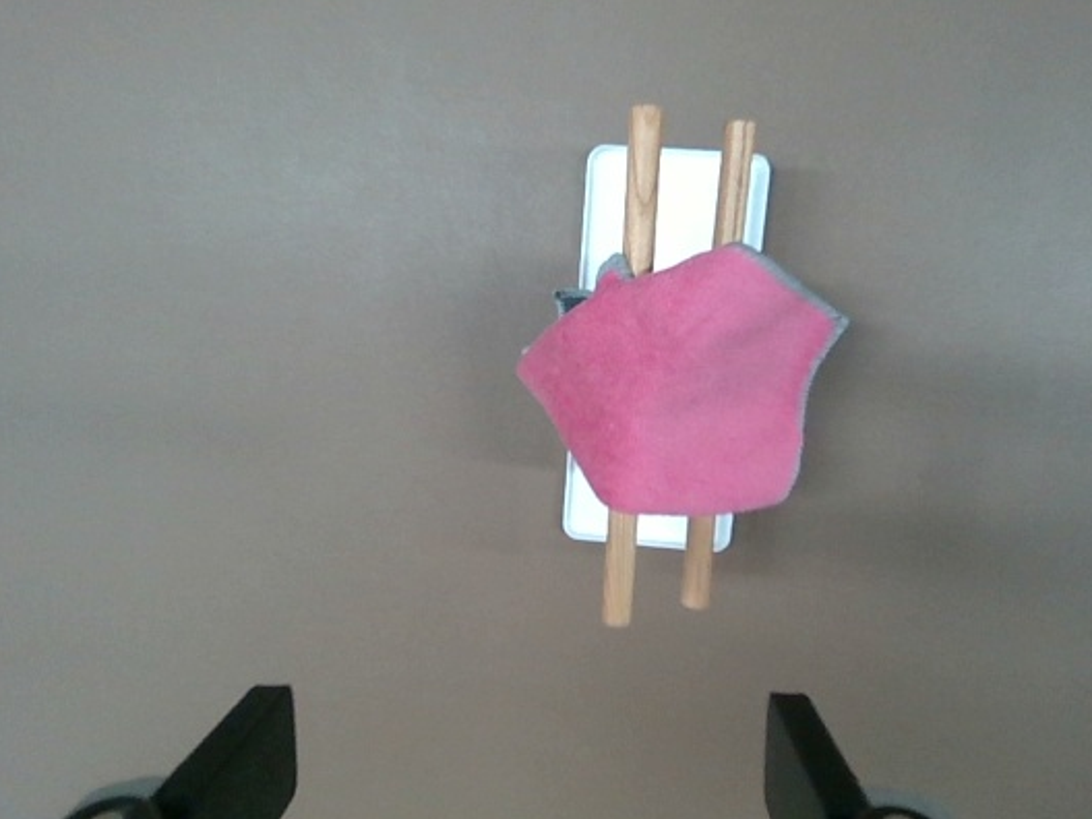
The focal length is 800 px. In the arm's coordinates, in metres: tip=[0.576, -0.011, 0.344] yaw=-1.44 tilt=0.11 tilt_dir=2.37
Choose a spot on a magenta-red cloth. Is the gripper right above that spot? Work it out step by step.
Magenta-red cloth: pixel (671, 381)
Where the gripper would land: (601, 493)
Error right in the image ≈ 0.033 m
Error up in the image ≈ 0.053 m
Image right, in the arm's axes = (cos(yaw), sin(yaw)) = (cos(-1.44), sin(-1.44)) = (0.130, -0.991)
Image up, in the arm's axes = (-sin(yaw), cos(yaw)) = (0.991, 0.130)
Move = error right · image right + error up · image up = 0.033 · (0.130, -0.991) + 0.053 · (0.991, 0.130) = (0.057, -0.026) m
Goal = tip + move = (0.576, -0.011) + (0.057, -0.026) = (0.633, -0.037) m
Distance to move = √(0.057² + (-0.026)²) = 0.063 m
Lined up (within 0.02 m)? 0.063 ≥ 0.02, so no
